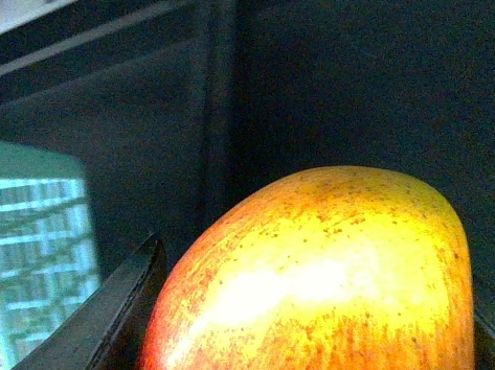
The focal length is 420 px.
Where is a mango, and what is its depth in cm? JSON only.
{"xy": [323, 282], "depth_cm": 6.0}
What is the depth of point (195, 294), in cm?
6.7
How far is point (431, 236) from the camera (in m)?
0.07
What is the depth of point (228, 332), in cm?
6.1
